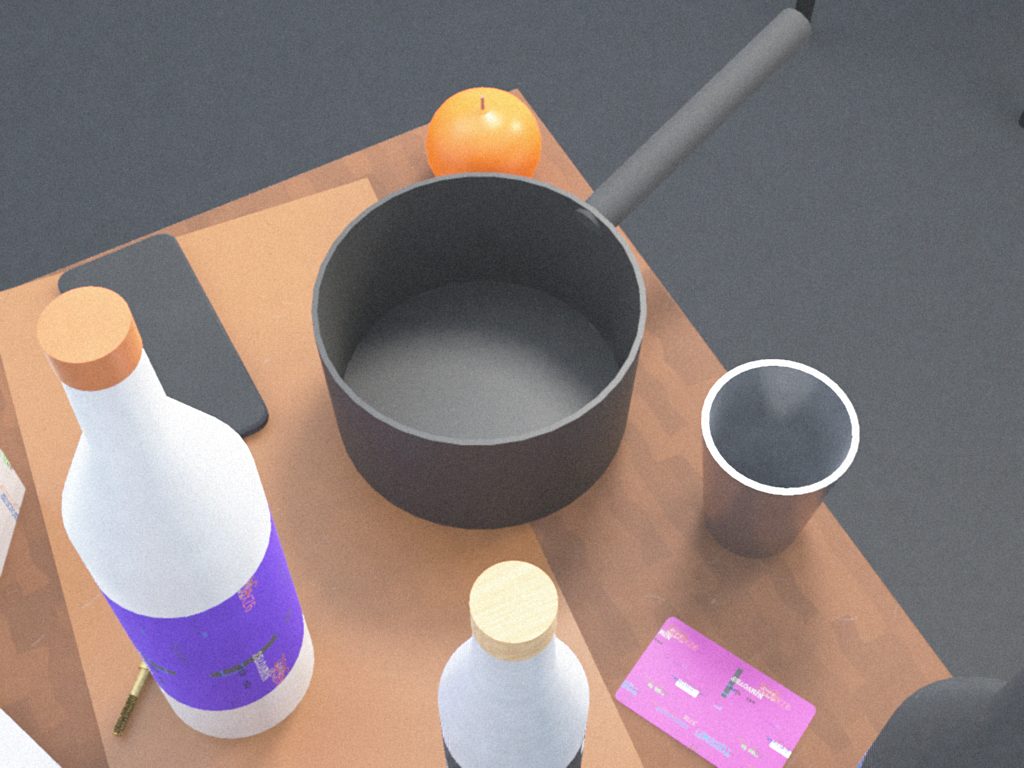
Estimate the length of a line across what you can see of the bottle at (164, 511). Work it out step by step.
True size: about 7.4 cm
Endpoints: (83, 561), (252, 459)
Apparent size = sqrt((252 - 83)^2 + (561 - 459)^2) = 197 px
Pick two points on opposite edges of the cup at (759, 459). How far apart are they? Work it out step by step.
True size: about 7.0 cm
Endpoints: (702, 459), (852, 459)
Apparent size = 852 - 702 = 150 px
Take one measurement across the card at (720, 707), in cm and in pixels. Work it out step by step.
True size: about 8.5 cm
Endpoints: (641, 657), (790, 752)
Apparent size = sqrt((790 - 641)^2 + (752 - 657)^2) = 177 px
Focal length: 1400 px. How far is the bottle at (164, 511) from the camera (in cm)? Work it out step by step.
Depth = focal length * true size / apparent size = 1400 * 7.4 / 197 = 52.6 cm
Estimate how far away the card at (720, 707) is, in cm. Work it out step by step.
Depth = focal length * true size / apparent size = 1400 * 8.5 / 177 = 67.2 cm
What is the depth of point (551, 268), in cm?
80.3
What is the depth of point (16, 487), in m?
0.747
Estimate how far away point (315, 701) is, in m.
0.696
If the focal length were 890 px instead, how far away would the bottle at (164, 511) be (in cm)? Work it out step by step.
Depth = focal length * true size / apparent size = 890 * 7.4 / 197 = 33.4 cm
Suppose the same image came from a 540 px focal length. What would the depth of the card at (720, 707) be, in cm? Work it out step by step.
Depth = focal length * true size / apparent size = 540 * 8.5 / 177 = 25.9 cm
